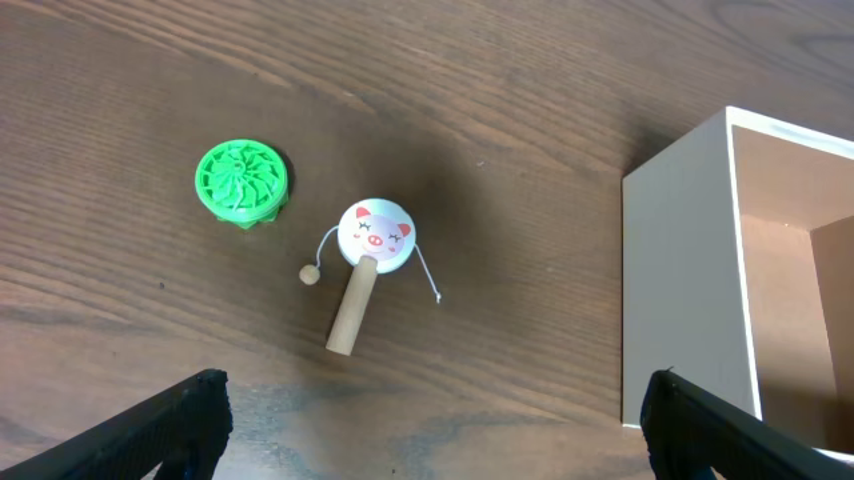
Q1. Should a gripper that must stay clear of the green round toy avoid moving right from the pig-faced rattle drum, as seen by the camera?
A1. no

Q2. In a right-to-left scan of the image, is the green round toy met before or after the midpoint?
A2. after

